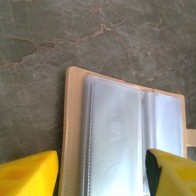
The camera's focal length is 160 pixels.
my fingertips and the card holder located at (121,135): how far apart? Around 37 mm
